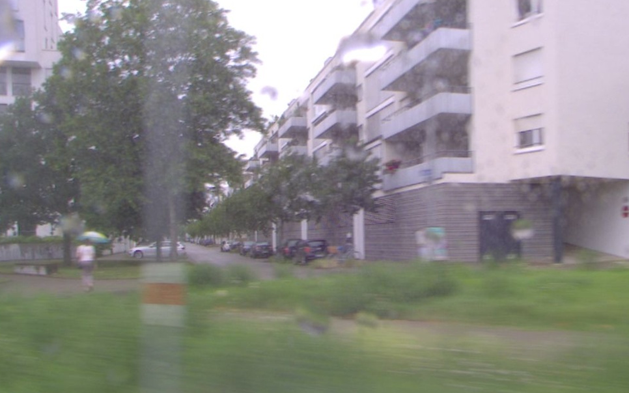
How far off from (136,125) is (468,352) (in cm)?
3237

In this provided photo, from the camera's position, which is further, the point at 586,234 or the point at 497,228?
the point at 586,234

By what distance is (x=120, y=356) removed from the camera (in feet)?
15.6

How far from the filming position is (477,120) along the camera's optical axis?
28663mm

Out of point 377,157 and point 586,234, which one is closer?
point 586,234

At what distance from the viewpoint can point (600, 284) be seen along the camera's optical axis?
11723 mm

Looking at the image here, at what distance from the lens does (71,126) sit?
33.8 m

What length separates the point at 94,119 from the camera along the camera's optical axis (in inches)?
1376

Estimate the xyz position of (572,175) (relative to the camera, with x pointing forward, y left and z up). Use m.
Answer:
(26.84, -11.15, 0.89)

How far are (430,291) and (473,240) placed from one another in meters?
17.7

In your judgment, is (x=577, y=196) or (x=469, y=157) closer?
(x=469, y=157)

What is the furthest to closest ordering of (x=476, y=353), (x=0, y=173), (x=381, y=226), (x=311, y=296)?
(x=381, y=226) → (x=0, y=173) → (x=311, y=296) → (x=476, y=353)

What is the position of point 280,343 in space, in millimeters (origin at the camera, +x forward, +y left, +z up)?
(3711, 192, -830)

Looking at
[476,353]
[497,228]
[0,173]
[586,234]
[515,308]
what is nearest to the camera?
[476,353]

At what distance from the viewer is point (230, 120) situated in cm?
3708

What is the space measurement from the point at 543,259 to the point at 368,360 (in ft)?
83.1

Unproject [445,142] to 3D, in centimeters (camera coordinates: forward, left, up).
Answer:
(3318, -688, 269)

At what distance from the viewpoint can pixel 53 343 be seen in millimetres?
4920

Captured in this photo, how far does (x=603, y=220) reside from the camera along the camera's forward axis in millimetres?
31489

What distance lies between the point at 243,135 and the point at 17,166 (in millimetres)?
11755

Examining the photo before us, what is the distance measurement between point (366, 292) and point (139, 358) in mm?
6720

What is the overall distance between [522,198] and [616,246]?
6.07m

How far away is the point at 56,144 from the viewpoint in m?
37.3
